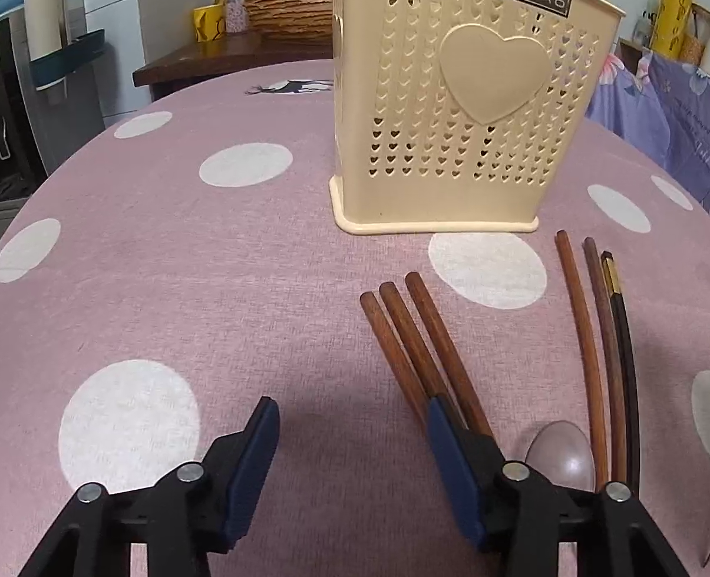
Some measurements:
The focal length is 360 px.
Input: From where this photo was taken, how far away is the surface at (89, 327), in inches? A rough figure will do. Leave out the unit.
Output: 6
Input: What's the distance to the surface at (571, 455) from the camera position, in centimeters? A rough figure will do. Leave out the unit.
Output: 10
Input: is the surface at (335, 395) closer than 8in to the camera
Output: yep
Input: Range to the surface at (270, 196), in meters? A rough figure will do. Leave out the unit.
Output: 0.22
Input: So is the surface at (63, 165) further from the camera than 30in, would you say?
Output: nope
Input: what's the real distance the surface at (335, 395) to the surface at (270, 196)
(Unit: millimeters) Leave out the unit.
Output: 139
